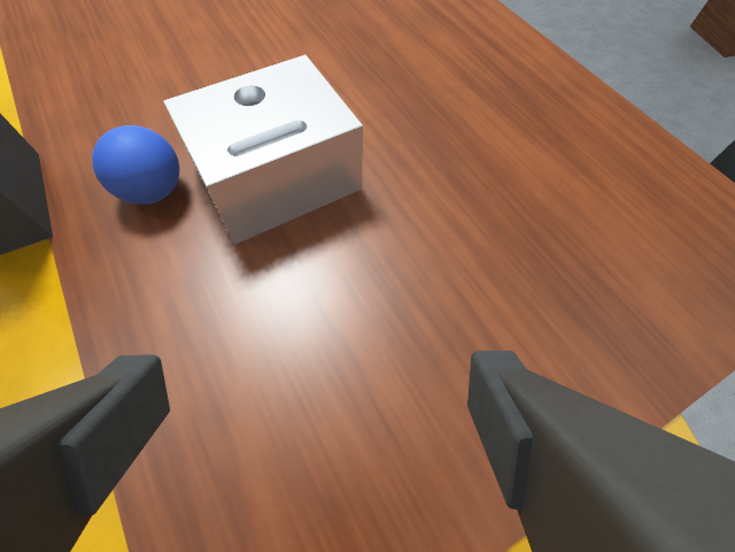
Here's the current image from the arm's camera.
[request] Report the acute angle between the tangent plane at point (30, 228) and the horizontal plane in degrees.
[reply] 90°.
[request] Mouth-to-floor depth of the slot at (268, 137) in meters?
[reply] 0.006m.
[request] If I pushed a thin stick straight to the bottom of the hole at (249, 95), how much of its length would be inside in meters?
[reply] 0.011m.
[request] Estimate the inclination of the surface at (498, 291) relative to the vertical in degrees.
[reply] 90°.
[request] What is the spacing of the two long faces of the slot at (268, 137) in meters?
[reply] 0.010m.
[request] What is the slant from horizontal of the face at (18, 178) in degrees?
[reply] 90°.
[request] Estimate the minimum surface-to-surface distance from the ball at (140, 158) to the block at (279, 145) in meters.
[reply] 0.007m.
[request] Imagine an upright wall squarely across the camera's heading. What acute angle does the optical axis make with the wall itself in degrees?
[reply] 29°.
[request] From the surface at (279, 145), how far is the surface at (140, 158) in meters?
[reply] 0.075m.
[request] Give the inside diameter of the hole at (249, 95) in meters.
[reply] 0.017m.
